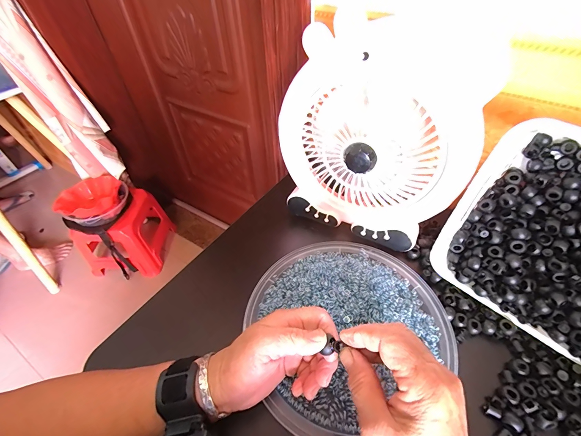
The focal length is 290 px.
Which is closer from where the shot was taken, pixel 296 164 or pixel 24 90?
pixel 296 164

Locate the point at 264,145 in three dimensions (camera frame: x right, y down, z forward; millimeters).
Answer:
(-89, -246, 981)

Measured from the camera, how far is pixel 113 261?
4.152 ft

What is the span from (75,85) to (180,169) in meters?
0.476

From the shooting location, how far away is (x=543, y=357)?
0.320 m

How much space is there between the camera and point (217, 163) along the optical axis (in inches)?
46.37

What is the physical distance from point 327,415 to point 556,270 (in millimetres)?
296

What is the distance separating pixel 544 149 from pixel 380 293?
0.266 meters

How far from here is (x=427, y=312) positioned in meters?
0.353

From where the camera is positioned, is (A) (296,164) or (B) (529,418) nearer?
(B) (529,418)

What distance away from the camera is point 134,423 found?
0.807 ft

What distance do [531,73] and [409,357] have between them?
13.65 inches

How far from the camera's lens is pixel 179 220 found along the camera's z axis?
5.254 feet

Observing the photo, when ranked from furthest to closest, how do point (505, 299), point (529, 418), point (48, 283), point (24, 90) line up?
point (48, 283) → point (24, 90) → point (505, 299) → point (529, 418)

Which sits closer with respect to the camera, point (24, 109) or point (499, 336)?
point (499, 336)

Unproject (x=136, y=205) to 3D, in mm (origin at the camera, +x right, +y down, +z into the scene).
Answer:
(-640, -54, 1199)

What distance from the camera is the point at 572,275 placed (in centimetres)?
31.2

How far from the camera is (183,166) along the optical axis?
1327 mm

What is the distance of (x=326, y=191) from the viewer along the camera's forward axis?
0.431 meters

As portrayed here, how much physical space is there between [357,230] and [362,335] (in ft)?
0.758

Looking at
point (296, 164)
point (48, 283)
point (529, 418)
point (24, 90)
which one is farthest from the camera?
point (48, 283)

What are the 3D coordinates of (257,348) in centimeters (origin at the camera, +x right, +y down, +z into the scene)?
(-2.7, 10.6, 23.6)

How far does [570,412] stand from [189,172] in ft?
4.410
